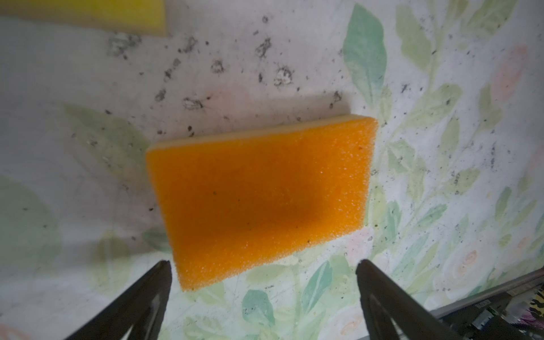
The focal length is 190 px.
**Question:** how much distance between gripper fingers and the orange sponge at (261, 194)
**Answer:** About 3.7 centimeters.

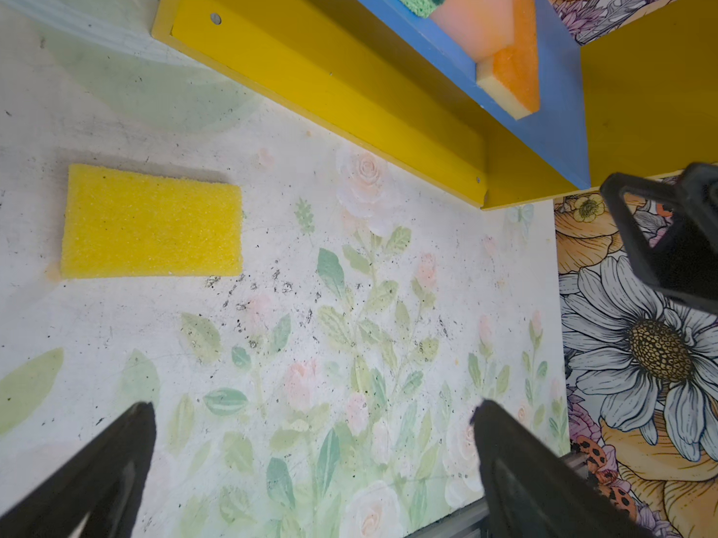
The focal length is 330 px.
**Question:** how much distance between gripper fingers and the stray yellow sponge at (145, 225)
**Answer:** About 18.6 centimeters.

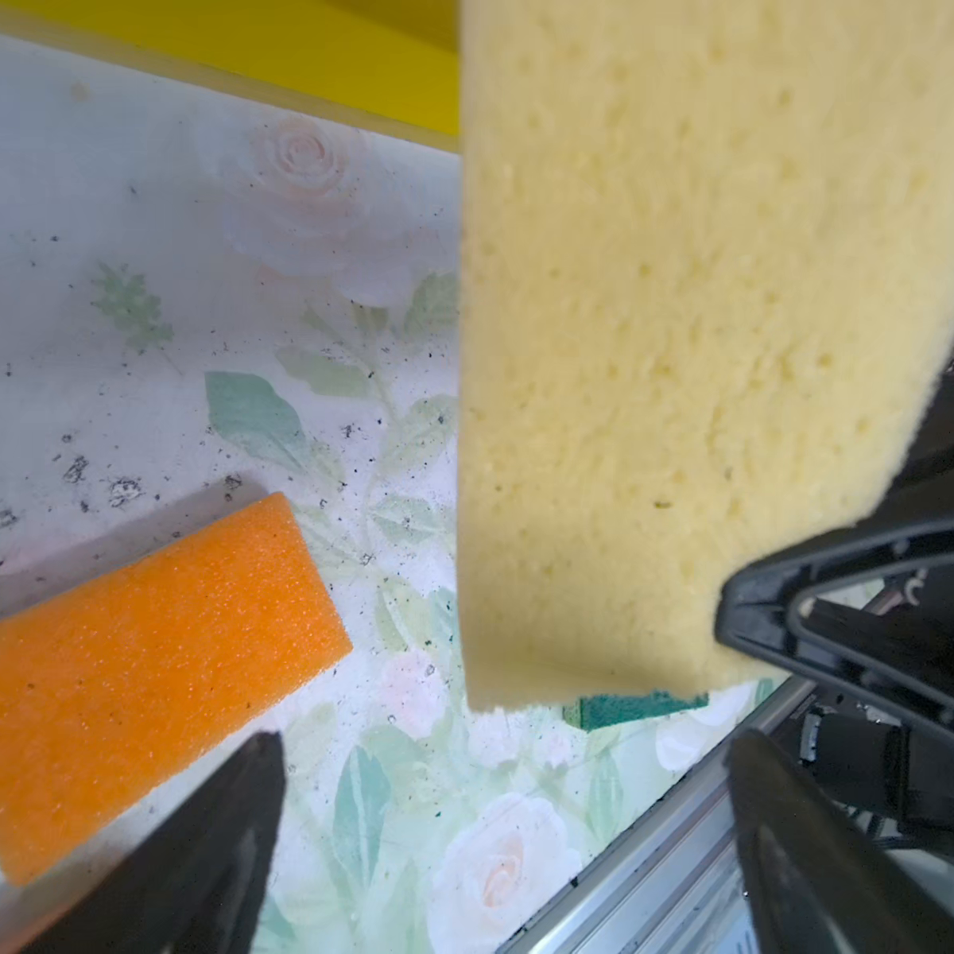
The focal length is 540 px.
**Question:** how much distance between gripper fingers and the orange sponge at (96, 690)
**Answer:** About 15.9 centimeters.

